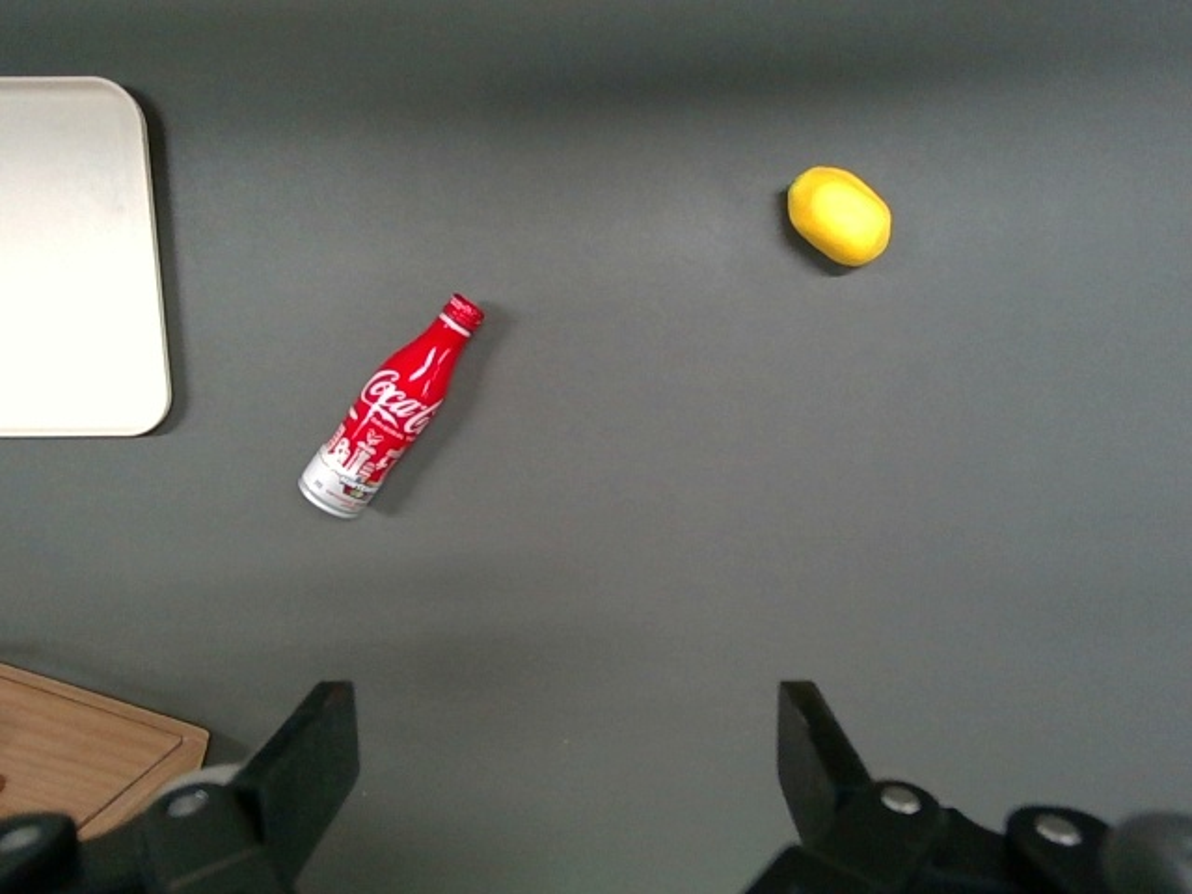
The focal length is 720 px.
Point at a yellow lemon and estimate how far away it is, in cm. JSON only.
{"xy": [837, 216], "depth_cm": 51.5}
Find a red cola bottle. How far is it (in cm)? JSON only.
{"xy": [390, 405], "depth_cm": 52.7}
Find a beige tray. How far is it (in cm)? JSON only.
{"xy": [77, 259], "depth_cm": 55.8}
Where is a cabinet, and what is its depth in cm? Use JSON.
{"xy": [84, 747], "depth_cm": 56.2}
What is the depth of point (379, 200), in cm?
55.2
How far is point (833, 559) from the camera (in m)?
0.595
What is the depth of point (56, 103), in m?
0.541
